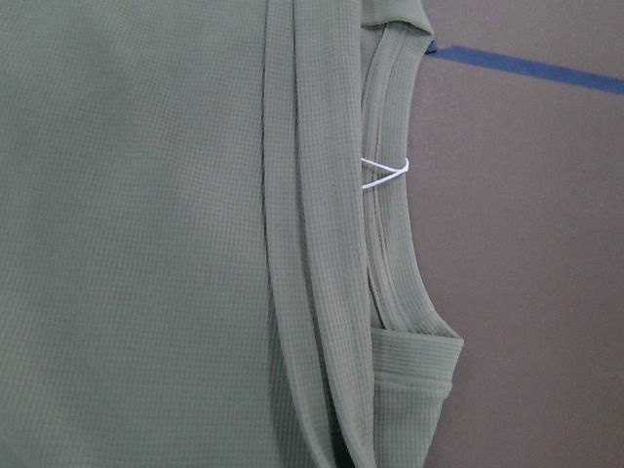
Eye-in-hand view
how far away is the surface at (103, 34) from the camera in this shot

213 mm

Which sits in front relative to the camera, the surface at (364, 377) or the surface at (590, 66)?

the surface at (364, 377)

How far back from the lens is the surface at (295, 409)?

187 mm

